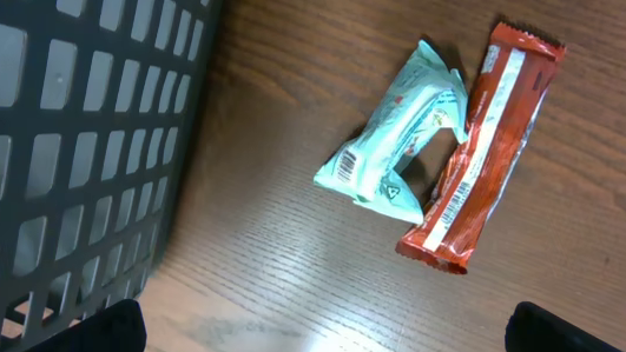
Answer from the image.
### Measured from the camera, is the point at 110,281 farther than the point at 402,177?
nope

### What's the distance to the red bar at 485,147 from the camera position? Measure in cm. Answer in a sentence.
I'd say 24.9 centimetres.

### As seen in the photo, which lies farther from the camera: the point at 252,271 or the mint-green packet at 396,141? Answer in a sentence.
It's the point at 252,271.

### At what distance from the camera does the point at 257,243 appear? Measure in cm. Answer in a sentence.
The point at 257,243 sits about 31.8 centimetres away.

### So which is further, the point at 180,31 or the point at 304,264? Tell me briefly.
Farther: the point at 304,264

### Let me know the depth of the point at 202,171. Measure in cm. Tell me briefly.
Looks like 32.0 centimetres.

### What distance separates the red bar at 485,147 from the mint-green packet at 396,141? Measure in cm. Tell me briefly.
About 6.1 centimetres.

